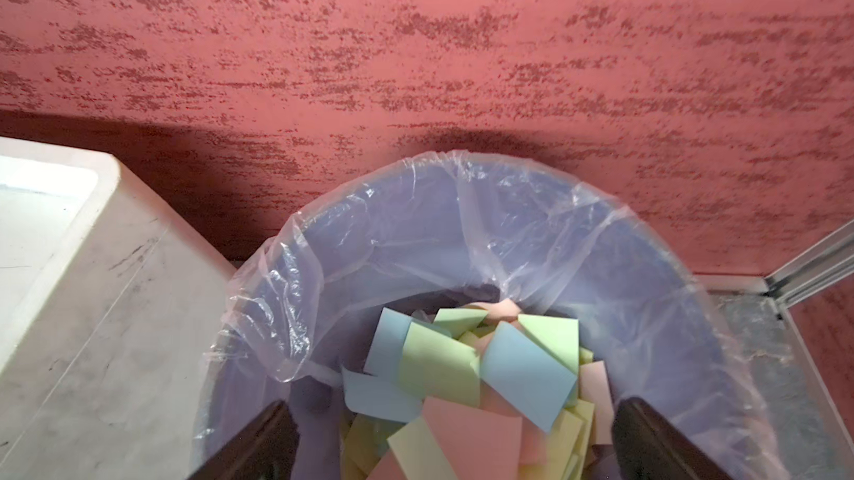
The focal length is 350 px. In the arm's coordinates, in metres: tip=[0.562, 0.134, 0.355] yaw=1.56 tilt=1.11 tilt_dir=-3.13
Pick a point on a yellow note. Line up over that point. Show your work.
Yellow note: pixel (539, 478)
Where the gripper would land: (463, 471)
Error right in the image ≈ 0.051 m
Error up in the image ≈ -0.002 m
Image right, in the arm's axes = (cos(yaw), sin(yaw)) = (cos(1.56), sin(1.56)) = (0.011, 1.000)
Image up, in the arm's axes = (-sin(yaw), cos(yaw)) = (-1.000, 0.011)
Move = error right × image right + error up × image up = 0.051 × (0.011, 1.000) + (-0.002) × (-1.000, 0.011) = (0.003, 0.051) m
New position = tip + move = (0.562, 0.134) + (0.003, 0.051) = (0.565, 0.185) m
Length of the move = √(0.003² + 0.051²) = 0.051 m
Lined up before the move (within 0.02 m)? 0.051 ≥ 0.02, so no
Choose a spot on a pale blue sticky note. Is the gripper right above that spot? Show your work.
Pale blue sticky note: pixel (518, 371)
Where the gripper would land: (463, 471)
Error right in the image ≈ 0.044 m
Error up in the image ≈ 0.063 m
Image right, in the arm's axes = (cos(yaw), sin(yaw)) = (cos(1.56), sin(1.56)) = (0.011, 1.000)
Image up, in the arm's axes = (-sin(yaw), cos(yaw)) = (-1.000, 0.011)
Move = error right × image right + error up × image up = 0.044 × (0.011, 1.000) + 0.063 × (-1.000, 0.011) = (-0.063, 0.045) m
New position = tip + move = (0.562, 0.134) + (-0.063, 0.045) = (0.499, 0.179) m
Length of the move = √((-0.063)² + 0.045²) = 0.077 m
Lined up (within 0.02 m)? 0.077 ≥ 0.02, so no
